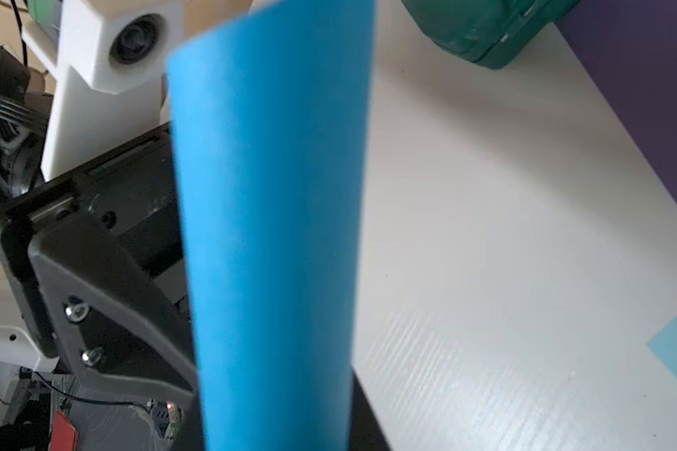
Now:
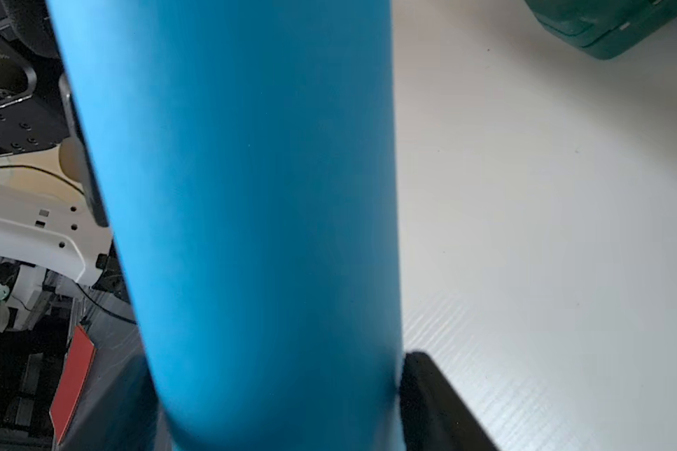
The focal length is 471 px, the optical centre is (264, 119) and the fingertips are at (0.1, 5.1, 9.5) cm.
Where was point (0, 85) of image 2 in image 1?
out of view
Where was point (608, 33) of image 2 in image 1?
[493, 47]
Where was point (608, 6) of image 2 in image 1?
[486, 23]
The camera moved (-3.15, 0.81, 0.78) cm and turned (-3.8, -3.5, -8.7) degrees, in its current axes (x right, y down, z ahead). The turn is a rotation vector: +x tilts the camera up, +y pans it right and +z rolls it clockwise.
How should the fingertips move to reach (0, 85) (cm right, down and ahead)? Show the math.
In image 1: out of view, so can't triangulate
Depth by eye ≈ 26.2 cm
Right of the camera = (x - centre x) × depth / focal length = (0 - 264) × 26.2 / 471 = -14.7 cm
Down from the camera = (y - centre y) × depth / focal length = (85 - 119) × 26.2 / 471 = -1.9 cm
From the fingertips = (right, down, depth) - fingertips = (-14.7, -1.9, 26.2) - (0.1, 5.1, 9.5) = (-14.8, -7.0, 16.7) cm
Would the fingertips close on that exact spot? no
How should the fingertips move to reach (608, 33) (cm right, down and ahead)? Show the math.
In image 1: (493, 47)
Lens distortion: small
Corrected for the turn = (493, 47) rotated by (3.8, 3.5, 8.7) degrees = (543, 51)
Shift in x = 543 - 608 = -65 px
Pixels from centre = 543 - 264 = 279 px
Depth = (focal length × move right - pixels from centre × move ahead) / shift = (471 × (-3.15) - 279 × 0.78) / (-65) = (-1483.65 - 217.62) / (-65) = -1701.27 / (-65) = 26.2 cm
Right of the camera ≈ 19.1 cm
Down from the camera ≈ -4.5 cm
From the fingertips = (right, down, depth) - fingertips = (19.1, -4.5, 26.2) - (0.1, 5.1, 9.5) = (19.0, -9.6, 16.7) cm
Would the fingertips close on that exact spot? no
